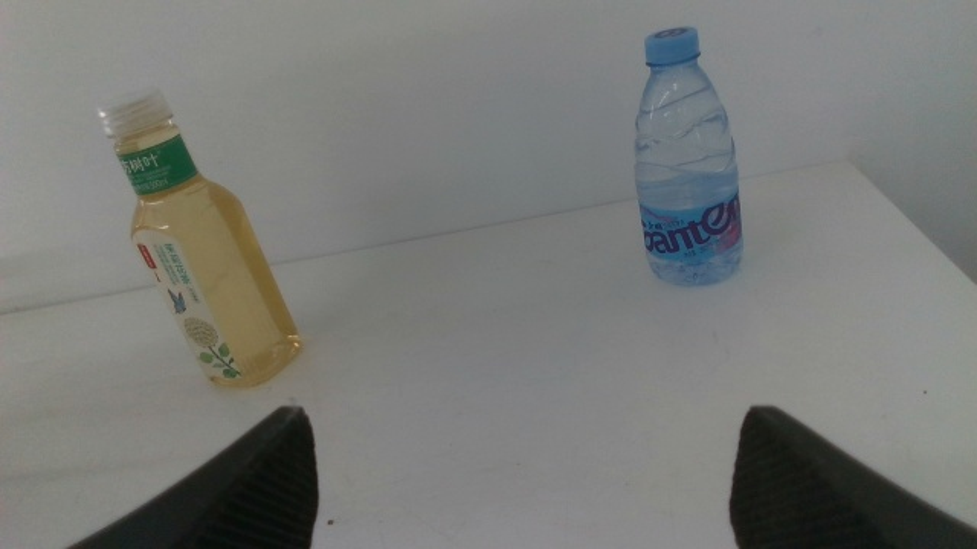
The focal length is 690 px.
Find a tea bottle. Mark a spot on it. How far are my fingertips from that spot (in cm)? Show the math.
Where the fingertips would meet: at (521, 464), depth ≈ 11.9 cm
Tea bottle: at (206, 261), depth ≈ 44.5 cm
Ahead = object depth − fingertip depth = 44.5 − 11.9 = 32.6 cm
Right of the fingertips ≈ -18.2 cm
Down from the fingertips ≈ -4.3 cm
Total distance = √(ahead² + right² + down²) = √(32.6² + (-18.2)² + (-4.3)²) = 37.6 cm
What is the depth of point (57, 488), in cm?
43.0
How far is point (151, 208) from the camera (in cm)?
43.4
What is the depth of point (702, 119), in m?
0.42
